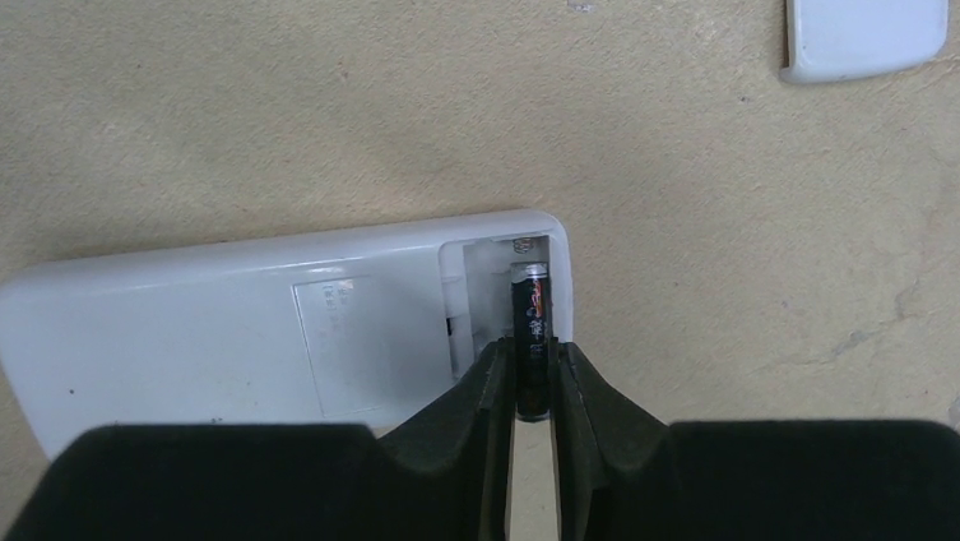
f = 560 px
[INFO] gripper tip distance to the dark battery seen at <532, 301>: 0.5 in.
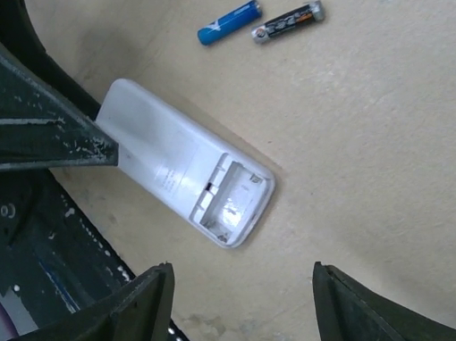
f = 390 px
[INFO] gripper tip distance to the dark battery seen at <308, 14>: 5.6 in.
